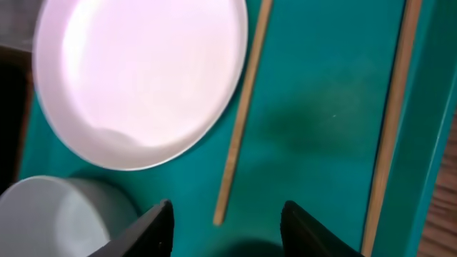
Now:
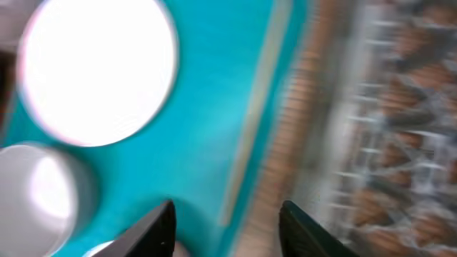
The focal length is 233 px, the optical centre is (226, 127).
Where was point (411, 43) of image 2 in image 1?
out of view
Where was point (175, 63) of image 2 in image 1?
[246, 36]
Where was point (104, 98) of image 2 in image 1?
[145, 99]
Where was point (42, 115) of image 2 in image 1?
[64, 131]
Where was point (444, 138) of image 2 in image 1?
out of view
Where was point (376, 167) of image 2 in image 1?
out of view
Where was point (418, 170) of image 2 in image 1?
out of view
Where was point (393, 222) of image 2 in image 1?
out of view
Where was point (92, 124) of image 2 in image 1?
[131, 138]
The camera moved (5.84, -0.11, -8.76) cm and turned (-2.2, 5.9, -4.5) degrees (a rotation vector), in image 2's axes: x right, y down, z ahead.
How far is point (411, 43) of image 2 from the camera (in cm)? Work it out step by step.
Same point in image 1: out of view, so can't triangulate
Estimated depth ≈ 20.6 cm
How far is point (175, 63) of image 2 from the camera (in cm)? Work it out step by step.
Same point in image 1: (246, 36)
Lens distortion: small
Corrected for the turn = (246, 36) rotated by (2.2, -5.9, 4.5) degrees = (230, 27)
Disparity in x = 230 − 175 = 55 px
Pixels from centre = 230 − 226 = 4 px
Depth = (focal length × move right − pixels from centre × move ahead) / disparity = (233 × 5.84 − 4 × (-8.76)) / 55 = (1360.72 − (-35.04)) / 55 = 1395.76 / 55 = 25.4 cm
